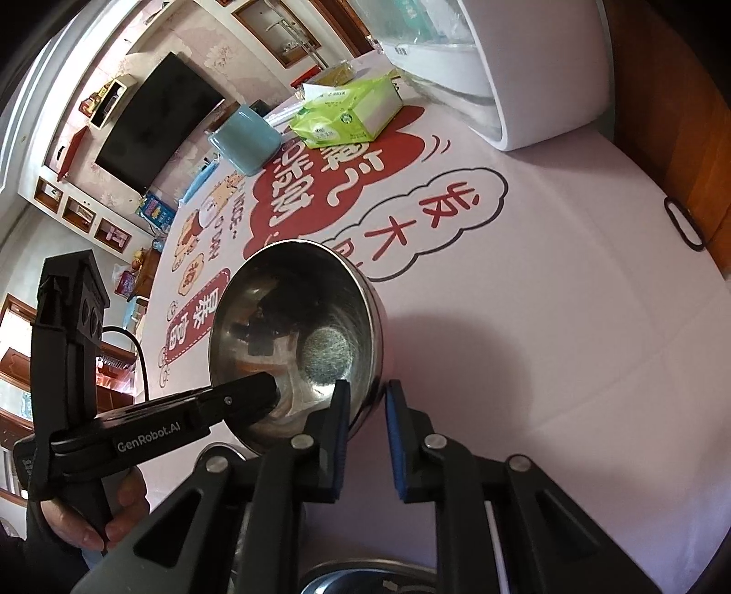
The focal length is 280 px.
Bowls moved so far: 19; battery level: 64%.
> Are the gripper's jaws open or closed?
The gripper's jaws are open slightly, with the rim of a metal bowl between them.
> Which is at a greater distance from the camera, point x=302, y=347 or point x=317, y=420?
point x=302, y=347
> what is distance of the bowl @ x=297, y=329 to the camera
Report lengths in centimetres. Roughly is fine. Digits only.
18
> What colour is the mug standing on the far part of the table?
The mug is light blue.
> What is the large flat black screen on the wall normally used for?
Watching television
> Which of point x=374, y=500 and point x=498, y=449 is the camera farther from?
point x=374, y=500
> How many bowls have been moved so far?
So far, 19 bowls have been moved.
